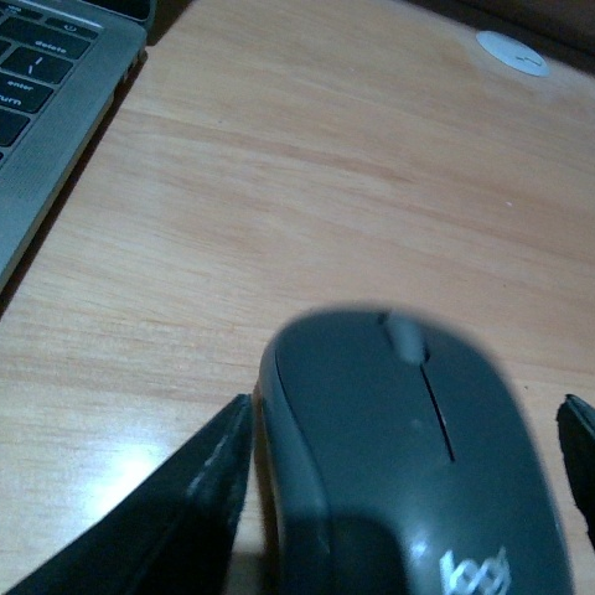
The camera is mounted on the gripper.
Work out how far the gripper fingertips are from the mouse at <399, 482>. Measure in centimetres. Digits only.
1.6
